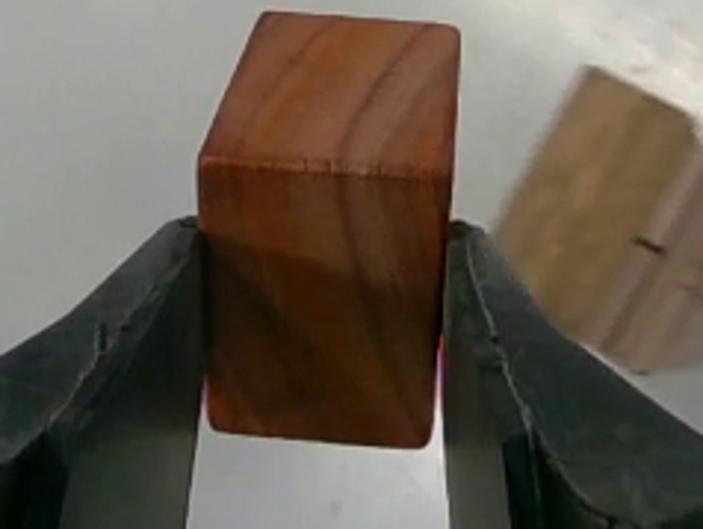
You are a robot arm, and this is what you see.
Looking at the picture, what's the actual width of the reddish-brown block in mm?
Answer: 29 mm
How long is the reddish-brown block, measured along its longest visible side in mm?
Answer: 58 mm
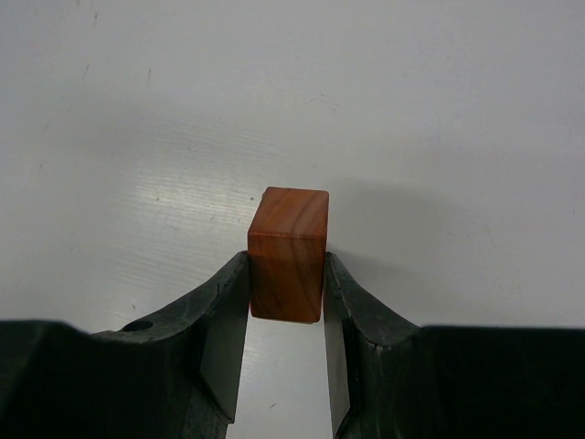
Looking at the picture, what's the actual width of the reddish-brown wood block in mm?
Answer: 29 mm
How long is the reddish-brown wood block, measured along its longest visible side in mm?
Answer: 58 mm
